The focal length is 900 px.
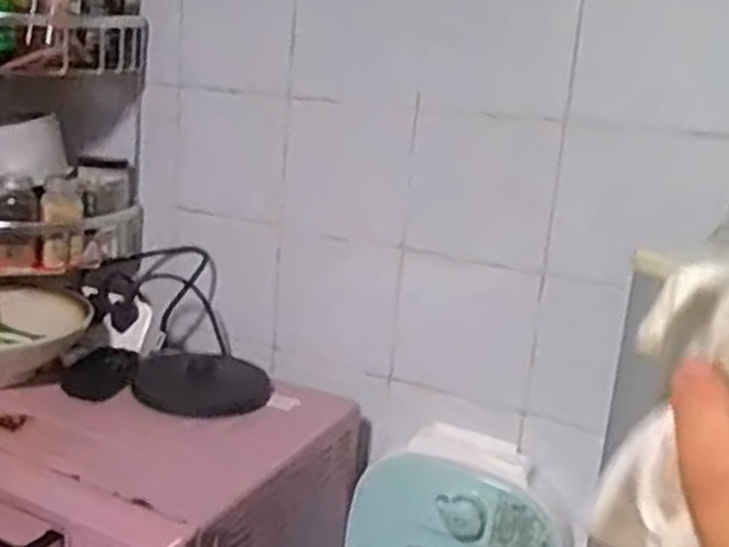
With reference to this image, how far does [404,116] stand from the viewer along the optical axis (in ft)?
3.15

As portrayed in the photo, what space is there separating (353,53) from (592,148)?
0.26m

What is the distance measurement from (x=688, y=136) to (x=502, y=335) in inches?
10.12

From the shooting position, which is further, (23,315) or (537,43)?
(23,315)

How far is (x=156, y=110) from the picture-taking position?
1068mm

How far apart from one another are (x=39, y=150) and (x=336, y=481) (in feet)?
1.70

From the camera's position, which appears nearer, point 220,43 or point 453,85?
point 453,85

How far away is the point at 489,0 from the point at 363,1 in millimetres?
131

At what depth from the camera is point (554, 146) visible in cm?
91.1

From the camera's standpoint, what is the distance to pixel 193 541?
0.72 m

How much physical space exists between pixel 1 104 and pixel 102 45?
0.15 meters

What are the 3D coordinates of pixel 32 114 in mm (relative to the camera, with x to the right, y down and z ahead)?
(-395, -190, 1033)

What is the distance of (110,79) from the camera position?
3.373 ft

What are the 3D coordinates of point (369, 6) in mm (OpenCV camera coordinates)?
(4, -278, 946)

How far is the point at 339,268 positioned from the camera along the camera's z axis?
103.1cm

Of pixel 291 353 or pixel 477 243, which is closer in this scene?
pixel 477 243

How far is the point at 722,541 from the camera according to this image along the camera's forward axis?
0.916 feet

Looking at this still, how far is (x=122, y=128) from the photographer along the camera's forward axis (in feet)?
3.54

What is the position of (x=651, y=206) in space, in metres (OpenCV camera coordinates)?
(0.258, -0.062, 0.874)

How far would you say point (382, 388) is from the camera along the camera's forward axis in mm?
1035

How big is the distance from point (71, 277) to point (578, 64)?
0.60 metres
